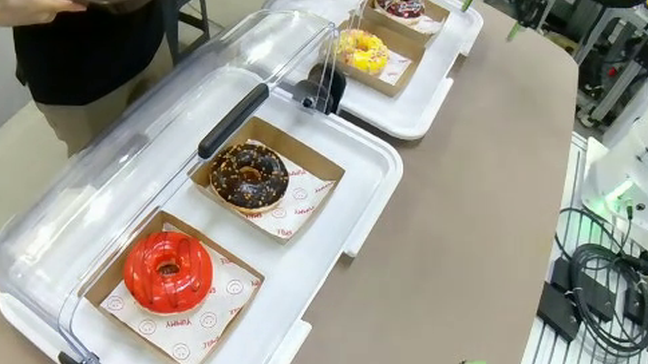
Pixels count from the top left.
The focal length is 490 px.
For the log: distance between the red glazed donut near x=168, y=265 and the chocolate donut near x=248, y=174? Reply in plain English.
My estimate is 149 mm.
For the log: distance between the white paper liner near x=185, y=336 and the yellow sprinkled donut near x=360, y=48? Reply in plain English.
My estimate is 519 mm.
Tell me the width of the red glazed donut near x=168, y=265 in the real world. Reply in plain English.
About 91 mm, judging by the image.
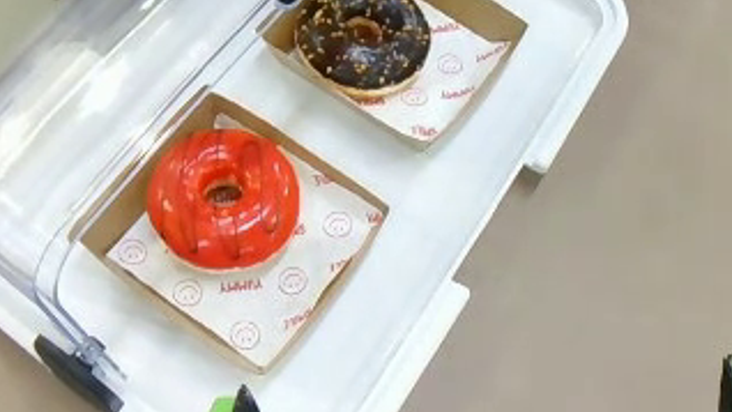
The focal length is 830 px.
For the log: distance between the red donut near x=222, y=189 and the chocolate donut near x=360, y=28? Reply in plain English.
My estimate is 151 mm.
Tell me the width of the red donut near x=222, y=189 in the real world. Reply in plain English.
About 90 mm, judging by the image.
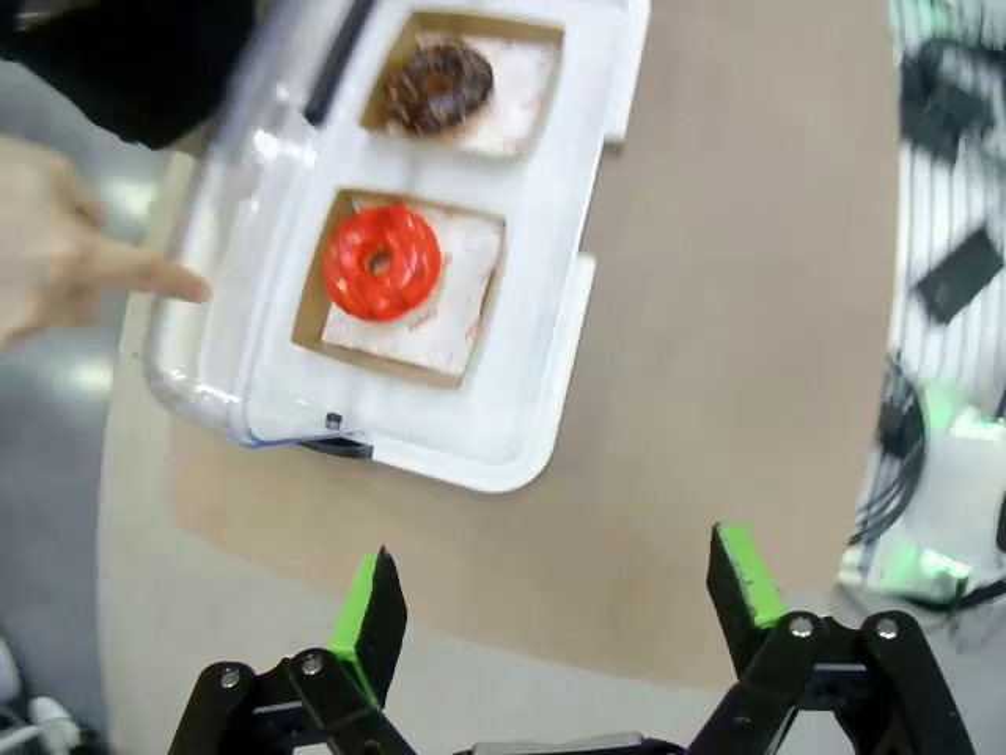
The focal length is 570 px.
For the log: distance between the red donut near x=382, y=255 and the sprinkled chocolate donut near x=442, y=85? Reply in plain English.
My estimate is 149 mm.
